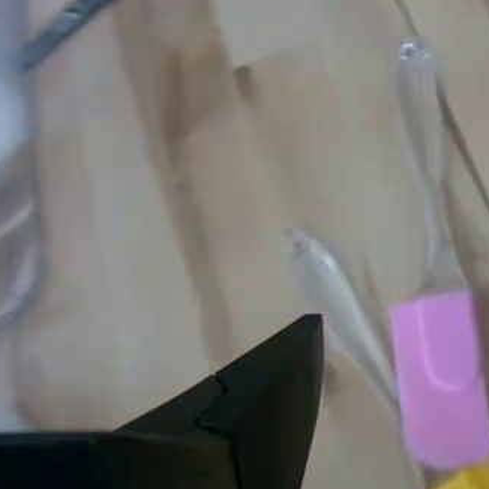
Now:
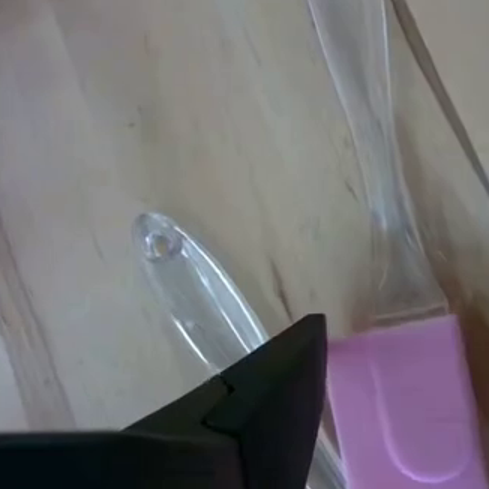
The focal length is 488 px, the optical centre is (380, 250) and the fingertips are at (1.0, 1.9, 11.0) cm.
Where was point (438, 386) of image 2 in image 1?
[458, 331]
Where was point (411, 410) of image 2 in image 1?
[441, 344]
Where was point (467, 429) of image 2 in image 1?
[475, 356]
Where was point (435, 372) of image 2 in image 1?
[456, 322]
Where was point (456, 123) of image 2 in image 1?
[478, 181]
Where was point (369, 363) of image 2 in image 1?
[417, 317]
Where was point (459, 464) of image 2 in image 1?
[469, 377]
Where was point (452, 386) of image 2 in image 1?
[466, 331]
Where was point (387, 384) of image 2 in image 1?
[427, 329]
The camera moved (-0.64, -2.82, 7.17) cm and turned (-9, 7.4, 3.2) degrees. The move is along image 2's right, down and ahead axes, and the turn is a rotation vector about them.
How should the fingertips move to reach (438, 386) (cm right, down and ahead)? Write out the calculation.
Same point in image 1: (458, 331)
Lens distortion: small
Corrected for the turn = (458, 331) rotated by (9, -7.4, -3.2) degrees = (396, 250)
Disparity in y = 250 - 386 = -136 px
Pixels from centre = 250 - 250 = 0 px
Depth = (focal length × move down - pixels from centre × move ahead) / disparity = (488 × (-2.82) - 0 × 7.17) / (-136) = (-1376.16 - 0) / (-136) = -1376.16 / (-136) = 10.1 cm
Right of the camera = (x - centre x) × depth / focal length = (438 - 380) × 10.1 / 488 = 1.2 cm
Down from the camera = (y - centre y) × depth / focal length = (386 - 250) × 10.1 / 488 = 2.8 cm
Offset = (right, down, depth) - fingertips = (1.2, 2.8, 10.1) - (1.0, 1.9, 11.0) = (0.2, 0.9, -0.9) cm
Would the fingertips close on that exact spot? yes
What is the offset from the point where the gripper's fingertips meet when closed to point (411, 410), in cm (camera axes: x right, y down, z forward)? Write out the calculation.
Same point in image 1: (441, 344)
Lens distortion: small
Corrected for the turn = (441, 344) rotated by (9, -7.4, -3.2) degrees = (380, 264)
Disparity in y = 264 - 410 = -146 px
Pixels from centre = 264 - 250 = 14 px
Depth = (focal length × move down - pixels from centre × move ahead) / disparity = (488 × (-2.82) - 14 × 7.17) / (-146) = (-1376.16 - 100.38) / (-146) = -1476.54 / (-146) = 10.1 cm
Right of the camera = (x - centre x) × depth / focal length = (411 - 380) × 10.1 / 488 = 0.6 cm
Down from the camera = (y - centre y) × depth / focal length = (410 - 250) × 10.1 / 488 = 3.3 cm
Offset = (right, down, depth) - fingertips = (0.6, 3.3, 10.1) - (1.0, 1.9, 11.0) = (-0.4, 1.4, -0.9) cm
Would the fingertips close on that exact spot? maybe
